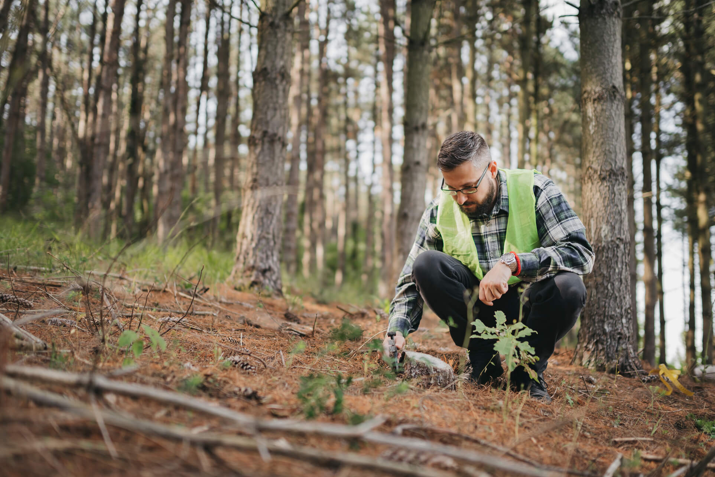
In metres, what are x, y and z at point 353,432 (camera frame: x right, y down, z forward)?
(-0.01, 0.51, 1.19)

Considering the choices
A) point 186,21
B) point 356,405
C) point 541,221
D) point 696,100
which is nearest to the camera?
point 356,405

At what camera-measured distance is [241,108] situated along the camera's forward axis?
70.3 ft

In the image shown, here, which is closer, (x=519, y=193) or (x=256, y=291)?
(x=519, y=193)

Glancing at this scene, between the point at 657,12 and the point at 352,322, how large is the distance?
27.4 feet

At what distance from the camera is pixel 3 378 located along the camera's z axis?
4.26ft

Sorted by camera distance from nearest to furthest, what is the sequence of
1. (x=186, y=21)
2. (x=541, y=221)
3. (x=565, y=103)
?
(x=541, y=221)
(x=186, y=21)
(x=565, y=103)

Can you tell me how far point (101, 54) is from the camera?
10091 millimetres

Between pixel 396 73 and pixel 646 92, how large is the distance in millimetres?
8493

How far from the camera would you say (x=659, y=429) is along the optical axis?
94.7 inches

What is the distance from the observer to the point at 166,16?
416 inches

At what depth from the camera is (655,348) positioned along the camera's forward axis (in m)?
7.24

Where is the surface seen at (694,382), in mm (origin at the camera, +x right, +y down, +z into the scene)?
(3006, 1280, 3921)

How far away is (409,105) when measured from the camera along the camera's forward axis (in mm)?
6175

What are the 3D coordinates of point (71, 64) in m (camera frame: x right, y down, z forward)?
(-13.91, -8.48, 22.32)

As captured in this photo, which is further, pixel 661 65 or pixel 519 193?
pixel 661 65

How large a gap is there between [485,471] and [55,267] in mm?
3618

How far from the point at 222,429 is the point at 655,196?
30.2ft

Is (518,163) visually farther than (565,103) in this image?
No

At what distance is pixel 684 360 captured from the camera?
19.6ft

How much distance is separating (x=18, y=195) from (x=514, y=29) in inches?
531

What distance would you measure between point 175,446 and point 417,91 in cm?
564

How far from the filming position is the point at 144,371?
1.86 m
